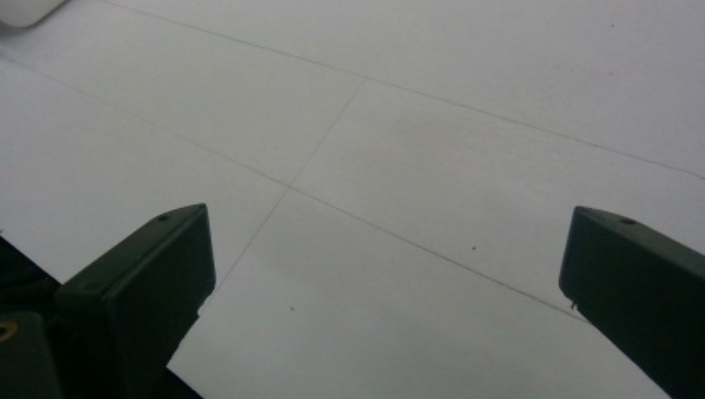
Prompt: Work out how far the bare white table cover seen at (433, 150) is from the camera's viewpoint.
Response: roughly 20.7 cm

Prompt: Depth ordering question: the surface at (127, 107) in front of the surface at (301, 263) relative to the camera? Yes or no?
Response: no

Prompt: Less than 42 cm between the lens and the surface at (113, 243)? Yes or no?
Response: yes

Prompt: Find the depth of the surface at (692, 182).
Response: roughly 17.5 cm

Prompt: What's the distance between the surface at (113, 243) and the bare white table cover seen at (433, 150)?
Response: roughly 19.3 cm

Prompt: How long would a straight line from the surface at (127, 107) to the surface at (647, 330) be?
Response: roughly 31.0 cm

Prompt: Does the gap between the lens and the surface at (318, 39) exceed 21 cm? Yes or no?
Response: yes

